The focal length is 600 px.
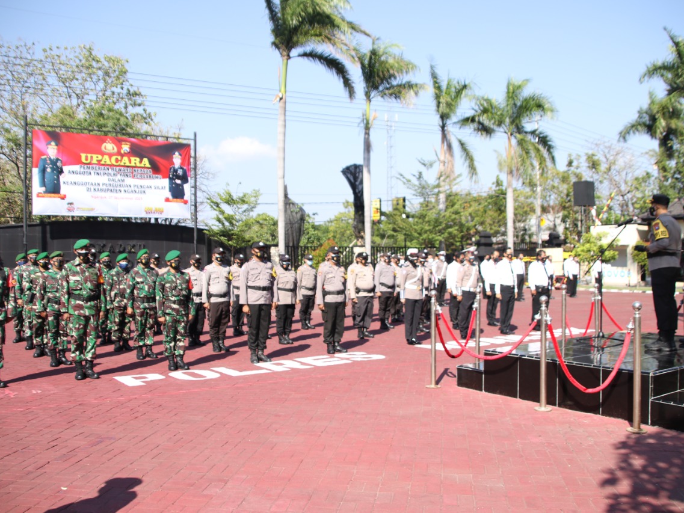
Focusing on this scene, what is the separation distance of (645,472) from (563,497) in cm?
99

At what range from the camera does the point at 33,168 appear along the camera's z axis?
2048 cm

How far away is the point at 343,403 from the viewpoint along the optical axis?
7.59m

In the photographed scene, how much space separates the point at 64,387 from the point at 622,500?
7413 millimetres

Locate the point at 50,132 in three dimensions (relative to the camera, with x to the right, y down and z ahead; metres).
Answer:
(-10.17, -4.32, 20.78)

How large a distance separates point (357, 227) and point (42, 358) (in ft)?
55.3

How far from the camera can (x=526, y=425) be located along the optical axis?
6.55 m

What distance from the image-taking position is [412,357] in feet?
35.9

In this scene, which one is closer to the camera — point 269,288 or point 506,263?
point 269,288

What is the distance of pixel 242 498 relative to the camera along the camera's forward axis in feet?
15.5

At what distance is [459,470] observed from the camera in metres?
5.24

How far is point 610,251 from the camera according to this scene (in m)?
30.7

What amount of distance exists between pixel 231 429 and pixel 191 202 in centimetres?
1910

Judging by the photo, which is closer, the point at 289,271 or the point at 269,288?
the point at 269,288

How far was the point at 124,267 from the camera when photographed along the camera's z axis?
505 inches

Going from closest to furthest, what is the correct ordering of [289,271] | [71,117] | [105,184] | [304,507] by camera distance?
[304,507] → [289,271] → [105,184] → [71,117]

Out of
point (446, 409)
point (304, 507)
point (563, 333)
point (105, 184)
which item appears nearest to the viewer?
point (304, 507)

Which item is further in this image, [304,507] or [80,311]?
[80,311]

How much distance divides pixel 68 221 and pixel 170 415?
1744 cm

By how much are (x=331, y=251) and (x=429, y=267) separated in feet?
12.8

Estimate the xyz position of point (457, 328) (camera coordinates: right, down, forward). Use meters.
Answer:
(2.89, 1.79, 14.91)

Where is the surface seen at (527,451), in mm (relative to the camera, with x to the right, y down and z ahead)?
(1778, 1870, 5720)

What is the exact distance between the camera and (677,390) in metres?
6.81
